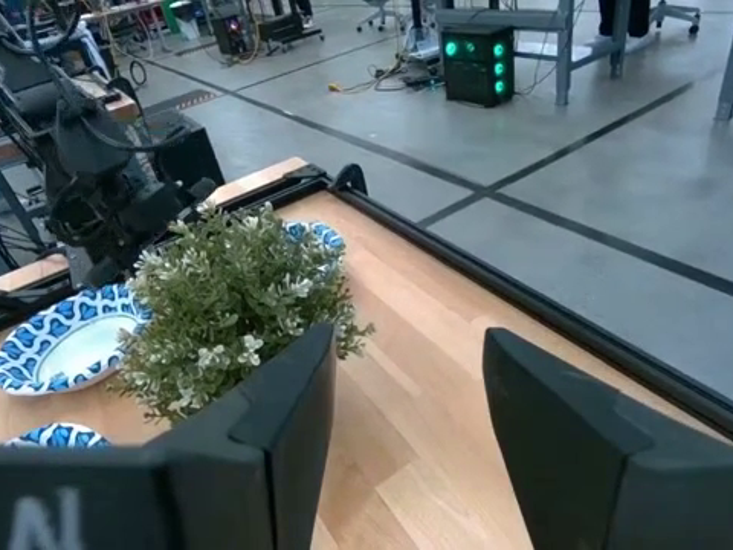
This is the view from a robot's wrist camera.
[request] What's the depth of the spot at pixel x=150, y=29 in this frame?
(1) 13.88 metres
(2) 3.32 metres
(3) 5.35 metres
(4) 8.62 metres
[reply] 3
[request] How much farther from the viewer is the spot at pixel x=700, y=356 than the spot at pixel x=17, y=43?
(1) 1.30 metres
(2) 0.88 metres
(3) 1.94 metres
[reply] 2
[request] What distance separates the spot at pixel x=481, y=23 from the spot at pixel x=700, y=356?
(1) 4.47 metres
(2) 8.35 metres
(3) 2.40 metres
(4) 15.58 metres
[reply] 3
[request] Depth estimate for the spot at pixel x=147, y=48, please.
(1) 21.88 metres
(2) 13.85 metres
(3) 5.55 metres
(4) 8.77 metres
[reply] 3
